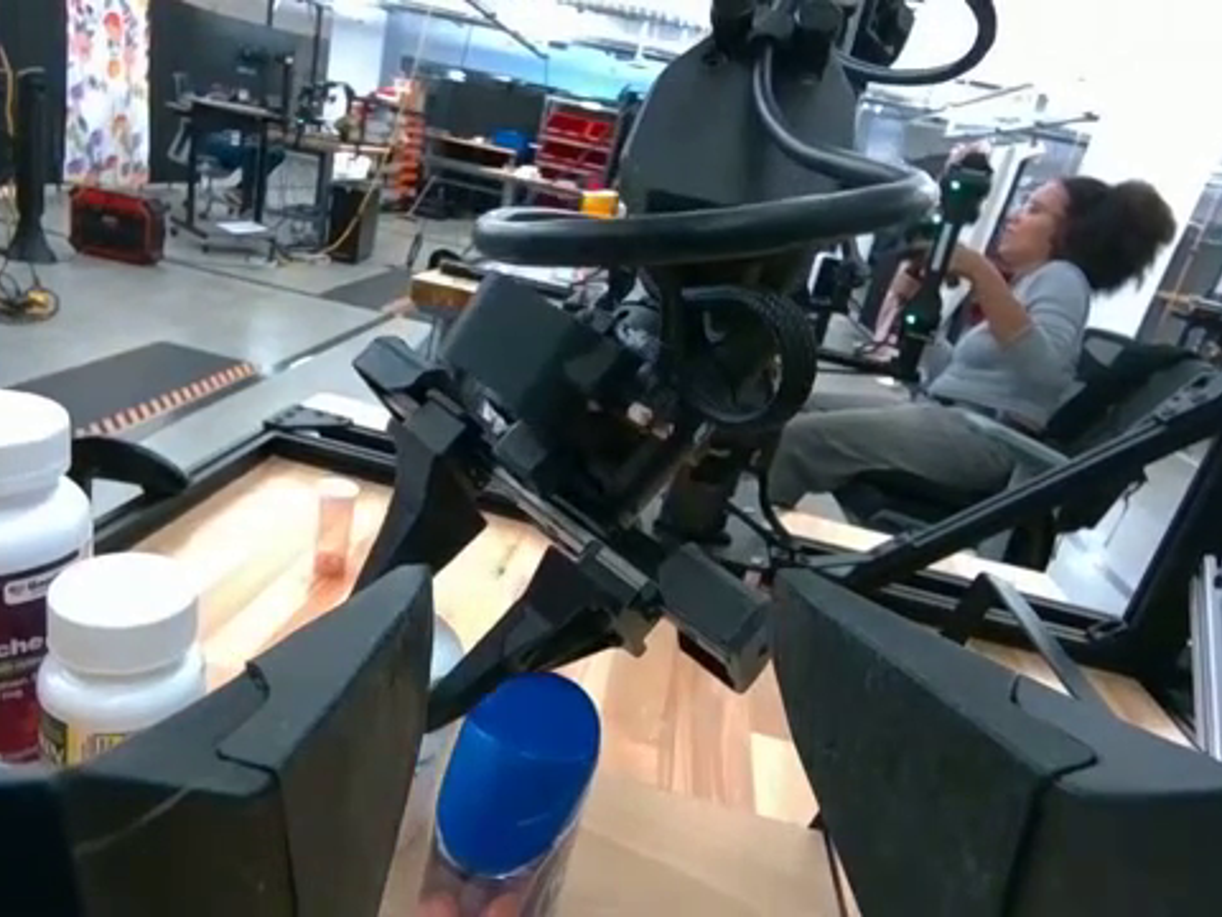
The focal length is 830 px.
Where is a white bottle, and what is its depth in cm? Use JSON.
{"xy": [120, 673], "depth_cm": 24.6}
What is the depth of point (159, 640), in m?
0.250
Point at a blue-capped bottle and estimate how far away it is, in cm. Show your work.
Location: (523, 760)
Edges: (442, 782), (577, 821)
Apparent span = sqrt((577 - 442)^2 + (821 - 782)^2) = 141 px
Real span: about 3.9 cm
Depth = focal length * real span / apparent span = 830 * 3.9 / 141 = 23.0 cm
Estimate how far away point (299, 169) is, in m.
5.345
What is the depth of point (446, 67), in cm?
488.4
